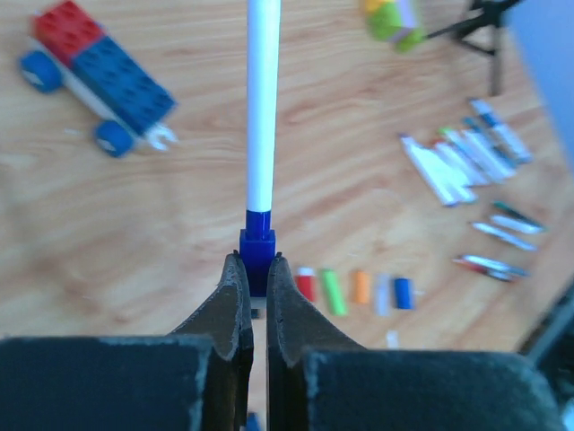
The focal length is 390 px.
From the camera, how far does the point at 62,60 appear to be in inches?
9.83

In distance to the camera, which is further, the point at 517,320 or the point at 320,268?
the point at 517,320

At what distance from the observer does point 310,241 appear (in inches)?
14.40

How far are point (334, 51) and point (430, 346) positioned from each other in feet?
1.121

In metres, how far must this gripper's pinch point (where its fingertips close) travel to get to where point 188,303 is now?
0.162

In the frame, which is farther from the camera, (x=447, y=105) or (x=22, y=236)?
(x=447, y=105)

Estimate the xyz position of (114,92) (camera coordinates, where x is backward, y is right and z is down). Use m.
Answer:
(-0.252, -0.115, -0.082)

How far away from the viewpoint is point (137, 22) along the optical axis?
12.65 inches

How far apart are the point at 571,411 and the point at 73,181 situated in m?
0.650

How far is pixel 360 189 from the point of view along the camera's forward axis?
418mm

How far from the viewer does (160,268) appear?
28.5 centimetres

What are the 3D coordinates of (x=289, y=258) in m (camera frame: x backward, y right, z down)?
(-0.348, 0.001, 0.038)

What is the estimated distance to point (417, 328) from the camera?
0.415m

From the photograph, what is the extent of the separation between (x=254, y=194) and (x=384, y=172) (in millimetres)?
336

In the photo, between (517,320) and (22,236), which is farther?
(517,320)

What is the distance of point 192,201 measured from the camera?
311 millimetres

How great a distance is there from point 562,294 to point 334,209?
434 mm

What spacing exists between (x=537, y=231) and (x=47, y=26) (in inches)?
25.38

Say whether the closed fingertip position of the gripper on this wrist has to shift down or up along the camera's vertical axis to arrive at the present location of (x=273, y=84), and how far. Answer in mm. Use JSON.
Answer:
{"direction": "up", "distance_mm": 59}

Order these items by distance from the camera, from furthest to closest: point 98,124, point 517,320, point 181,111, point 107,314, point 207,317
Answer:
point 517,320 → point 181,111 → point 98,124 → point 107,314 → point 207,317

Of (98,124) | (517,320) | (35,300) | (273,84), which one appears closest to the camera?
(273,84)

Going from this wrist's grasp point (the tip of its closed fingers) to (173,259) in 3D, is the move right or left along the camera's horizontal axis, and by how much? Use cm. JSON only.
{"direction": "left", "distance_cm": 7.7}

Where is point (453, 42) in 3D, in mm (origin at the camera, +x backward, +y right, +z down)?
(-596, 249, -260)

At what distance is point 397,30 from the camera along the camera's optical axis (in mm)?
477

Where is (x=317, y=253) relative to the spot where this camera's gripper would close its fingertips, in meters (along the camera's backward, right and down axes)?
(-0.218, 0.039, 0.017)

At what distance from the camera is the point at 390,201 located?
1.437 ft

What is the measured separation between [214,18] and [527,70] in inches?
25.10
